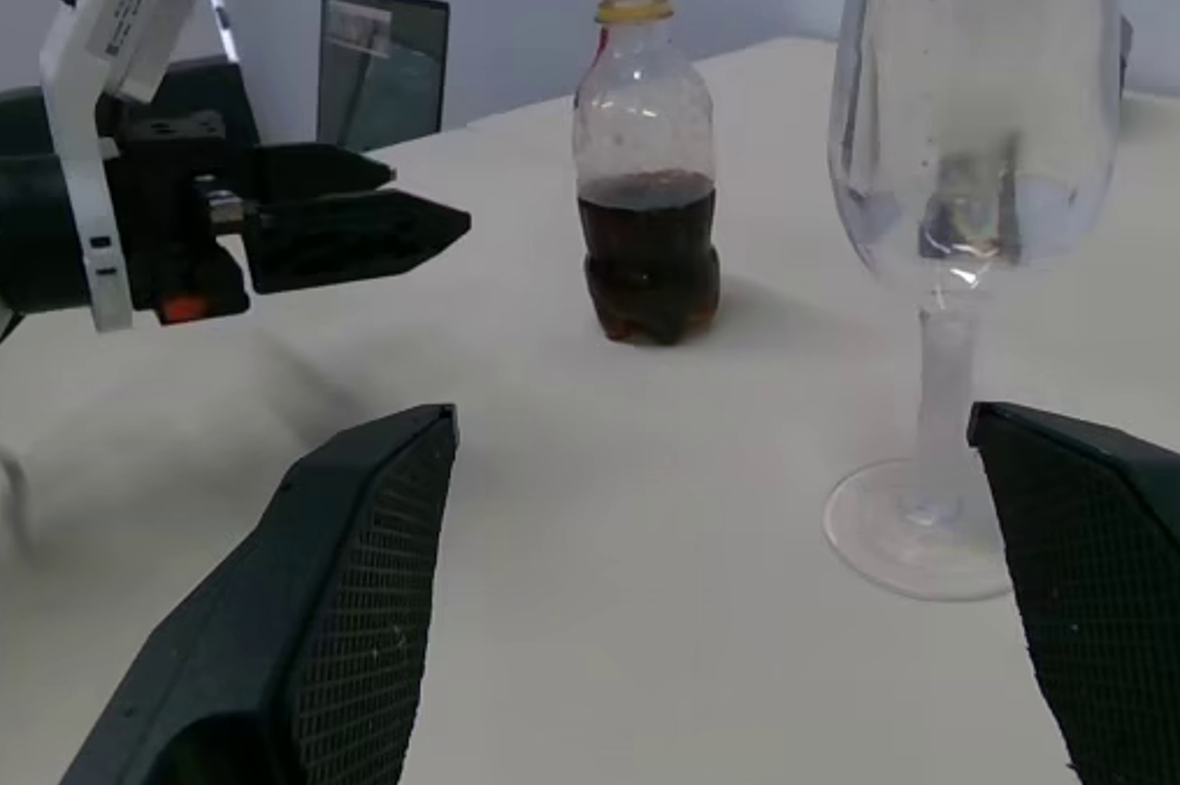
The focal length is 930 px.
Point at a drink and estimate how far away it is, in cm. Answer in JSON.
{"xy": [651, 270], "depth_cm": 38.0}
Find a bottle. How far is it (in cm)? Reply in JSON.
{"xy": [642, 114], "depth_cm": 35.7}
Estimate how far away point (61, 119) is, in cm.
26.1
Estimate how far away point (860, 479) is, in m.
0.310
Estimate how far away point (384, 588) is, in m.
0.077
